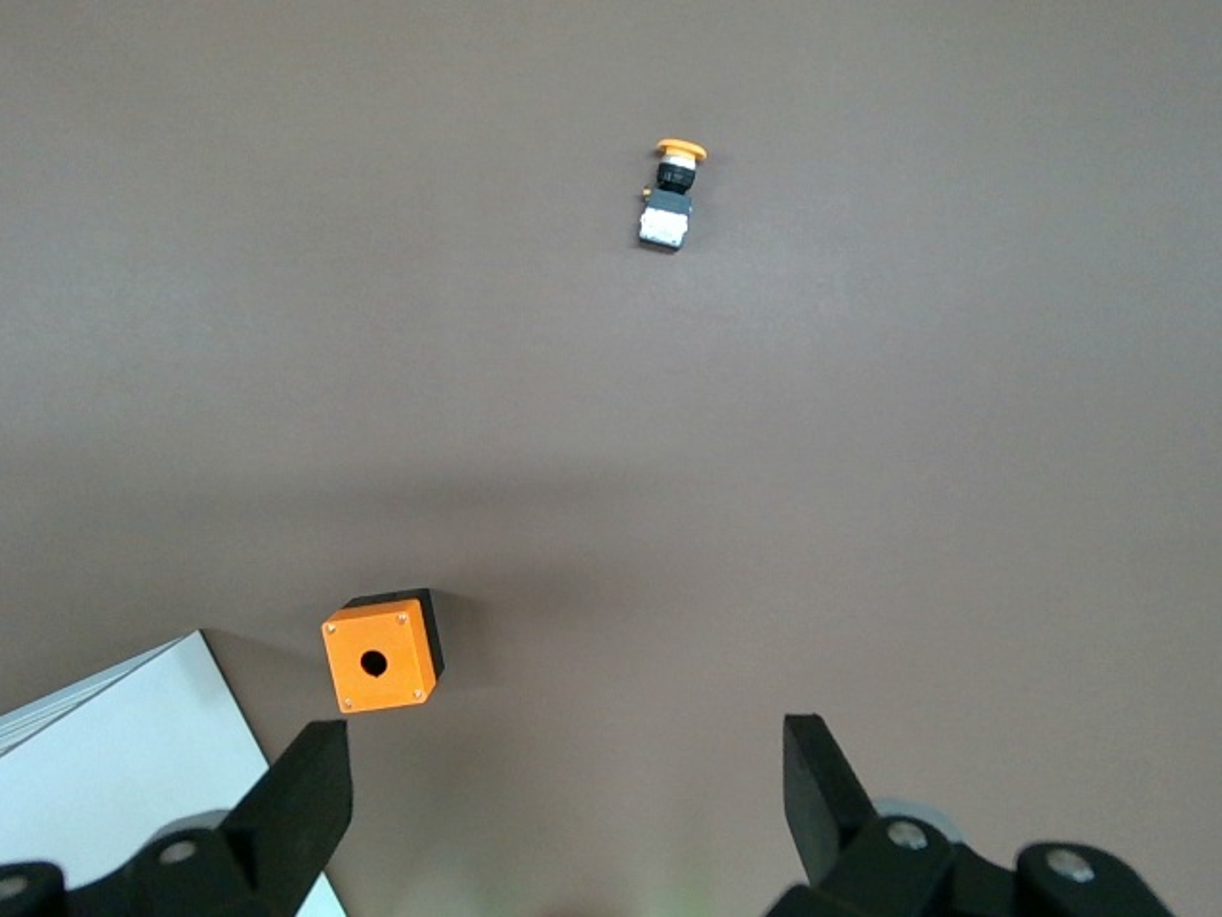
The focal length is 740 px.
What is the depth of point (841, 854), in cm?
11.1
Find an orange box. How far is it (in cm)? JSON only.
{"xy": [384, 648], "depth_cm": 58.8}
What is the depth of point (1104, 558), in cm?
62.5
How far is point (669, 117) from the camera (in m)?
0.58
